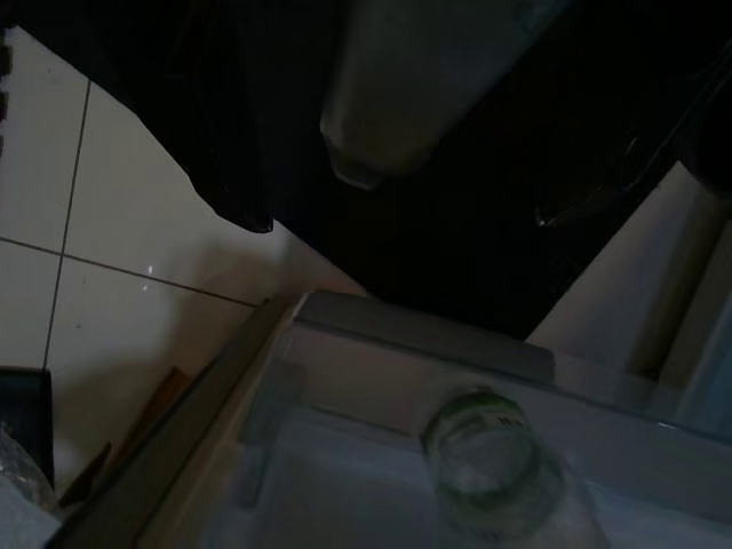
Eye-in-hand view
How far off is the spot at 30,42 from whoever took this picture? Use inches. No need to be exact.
Depth: 22 in.
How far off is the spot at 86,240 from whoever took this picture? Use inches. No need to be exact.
Depth: 23 in.
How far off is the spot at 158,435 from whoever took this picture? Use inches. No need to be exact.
Depth: 8 in.
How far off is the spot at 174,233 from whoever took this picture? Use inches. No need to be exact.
Depth: 23 in.
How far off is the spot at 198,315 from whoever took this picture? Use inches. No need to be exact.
Depth: 24 in.
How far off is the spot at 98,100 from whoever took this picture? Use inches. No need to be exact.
Depth: 22 in.
